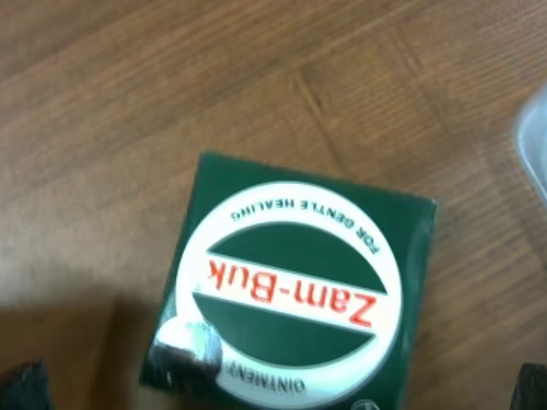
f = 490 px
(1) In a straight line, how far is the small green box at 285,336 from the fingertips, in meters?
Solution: 0.026 m.
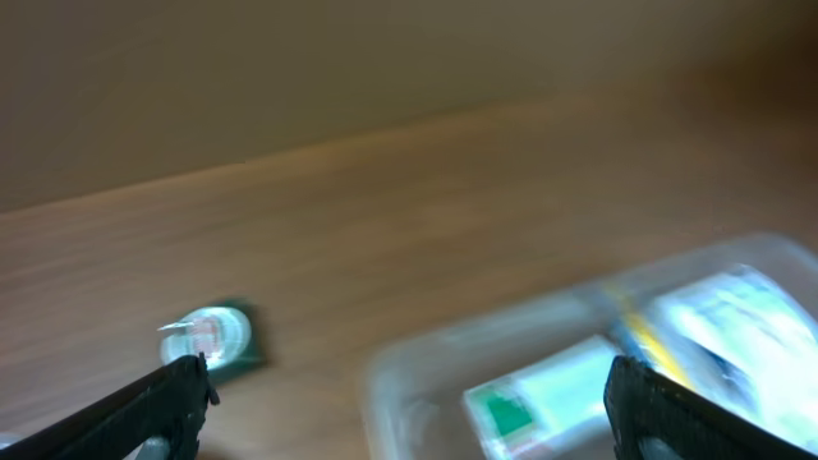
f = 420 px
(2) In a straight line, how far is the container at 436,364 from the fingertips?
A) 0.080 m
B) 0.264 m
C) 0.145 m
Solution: B
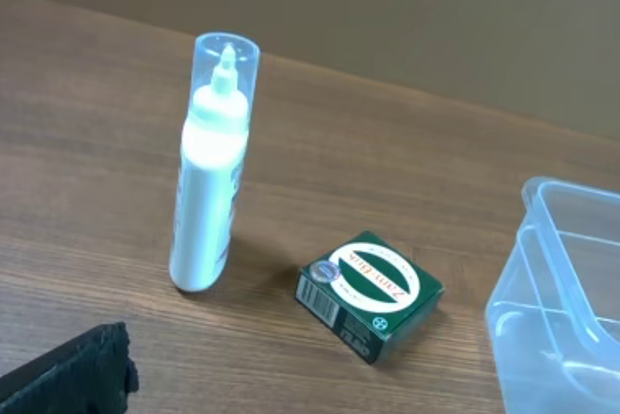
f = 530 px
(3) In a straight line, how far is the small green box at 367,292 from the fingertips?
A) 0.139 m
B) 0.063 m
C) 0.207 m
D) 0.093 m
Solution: C
